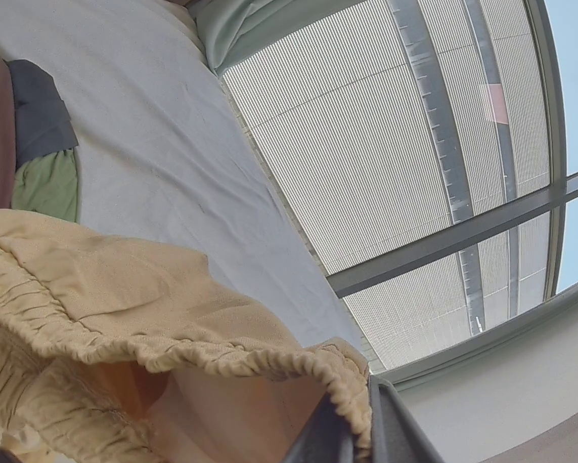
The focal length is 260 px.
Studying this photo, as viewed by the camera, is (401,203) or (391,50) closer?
(391,50)

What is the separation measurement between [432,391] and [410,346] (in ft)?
1.44

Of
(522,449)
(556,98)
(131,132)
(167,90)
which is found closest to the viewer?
(131,132)

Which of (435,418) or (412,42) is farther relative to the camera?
(435,418)

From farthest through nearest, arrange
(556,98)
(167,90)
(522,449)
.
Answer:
(522,449)
(556,98)
(167,90)

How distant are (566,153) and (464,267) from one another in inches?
40.12

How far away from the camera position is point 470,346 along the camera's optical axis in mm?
1554

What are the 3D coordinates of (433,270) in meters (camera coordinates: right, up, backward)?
(0.860, -0.237, -1.402)

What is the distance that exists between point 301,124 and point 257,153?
0.25 metres

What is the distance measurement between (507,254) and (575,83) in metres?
1.25

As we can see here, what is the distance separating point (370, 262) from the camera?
151.1 cm

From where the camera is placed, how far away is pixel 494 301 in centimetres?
152.7

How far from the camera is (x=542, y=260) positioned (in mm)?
1365

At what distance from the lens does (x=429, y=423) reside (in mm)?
1442

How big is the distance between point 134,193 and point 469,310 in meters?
2.02

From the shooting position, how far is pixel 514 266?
139.1 centimetres

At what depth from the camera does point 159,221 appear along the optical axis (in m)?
0.48

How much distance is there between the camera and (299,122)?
1162mm

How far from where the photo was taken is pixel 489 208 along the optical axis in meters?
1.30

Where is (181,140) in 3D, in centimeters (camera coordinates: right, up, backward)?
(-27.0, 22.0, -62.9)

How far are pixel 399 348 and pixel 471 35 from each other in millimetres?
2022

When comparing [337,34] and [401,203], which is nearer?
[337,34]

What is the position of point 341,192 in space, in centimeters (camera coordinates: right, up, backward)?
(26.1, 20.5, -132.1)
